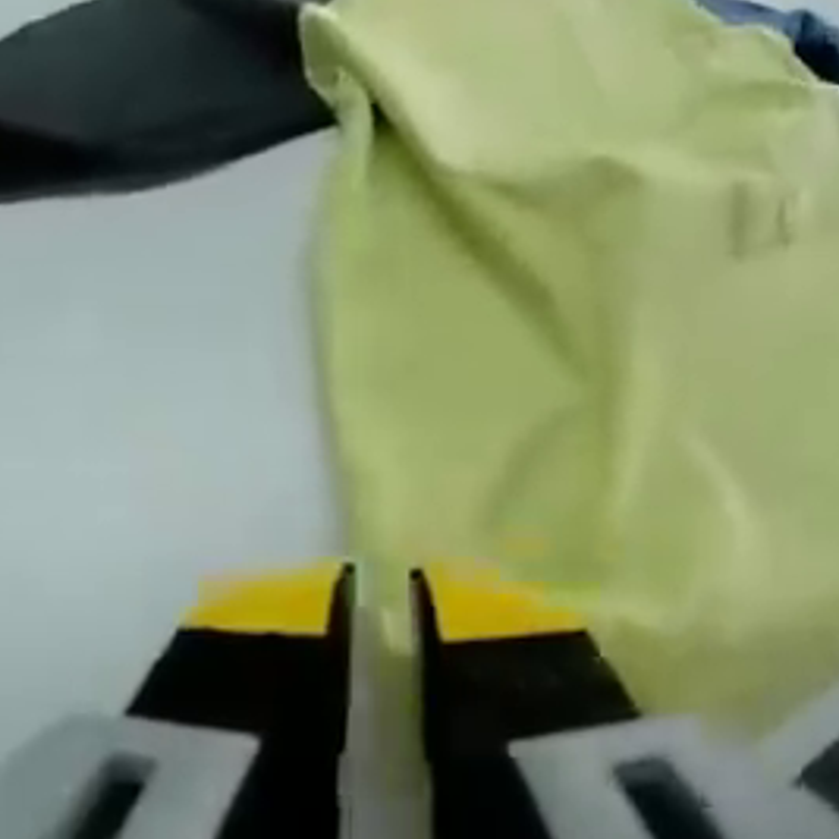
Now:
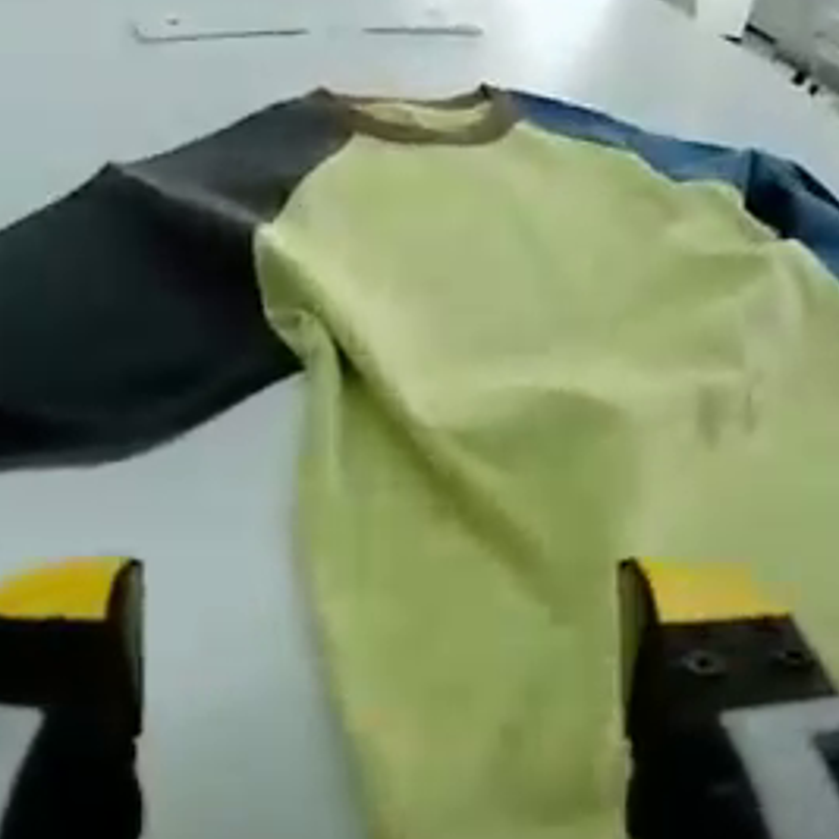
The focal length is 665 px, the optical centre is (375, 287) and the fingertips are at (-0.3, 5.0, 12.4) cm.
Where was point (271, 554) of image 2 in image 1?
[288, 264]
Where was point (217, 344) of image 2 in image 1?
[259, 98]
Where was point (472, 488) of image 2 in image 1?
[490, 230]
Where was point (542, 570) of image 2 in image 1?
[554, 314]
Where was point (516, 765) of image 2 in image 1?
[512, 517]
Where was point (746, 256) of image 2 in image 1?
[789, 86]
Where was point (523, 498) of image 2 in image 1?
[539, 245]
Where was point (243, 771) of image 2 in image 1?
[231, 474]
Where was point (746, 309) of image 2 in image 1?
[785, 131]
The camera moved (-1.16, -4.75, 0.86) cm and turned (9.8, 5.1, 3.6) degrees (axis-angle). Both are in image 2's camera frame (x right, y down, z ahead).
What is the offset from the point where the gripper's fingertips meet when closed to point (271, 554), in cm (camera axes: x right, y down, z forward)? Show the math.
In image 1: (288, 264)
Lens distortion: too large to triangulate
Estimated depth: about 18.1 cm
Right of the camera: about -3.0 cm
Down from the camera: about 7.8 cm
From the fingertips = (right, down, depth) - fingertips = (-3.0, 7.8, 18.1) - (-0.3, 5.0, 12.4) = (-2.7, 2.8, 5.7) cm
Between the fingers? no
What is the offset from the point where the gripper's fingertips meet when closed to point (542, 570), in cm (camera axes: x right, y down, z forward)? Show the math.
In image 1: (554, 314)
Lens distortion: too large to triangulate
Estimated depth: about 18.6 cm
Right of the camera: about 5.1 cm
Down from the camera: about 8.7 cm
From the fingertips = (right, down, depth) - fingertips = (5.1, 8.7, 18.6) - (-0.3, 5.0, 12.4) = (5.4, 3.7, 6.2) cm
Between the fingers? no
